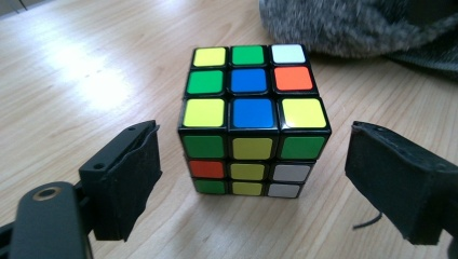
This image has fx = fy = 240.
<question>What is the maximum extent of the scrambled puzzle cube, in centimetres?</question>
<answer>about 7.3 centimetres</answer>
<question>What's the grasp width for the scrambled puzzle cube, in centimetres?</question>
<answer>about 4.8 centimetres</answer>
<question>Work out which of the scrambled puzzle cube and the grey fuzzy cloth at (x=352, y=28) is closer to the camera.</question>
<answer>the scrambled puzzle cube</answer>
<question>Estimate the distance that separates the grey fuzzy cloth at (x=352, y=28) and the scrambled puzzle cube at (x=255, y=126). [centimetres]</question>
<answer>about 13.2 centimetres</answer>
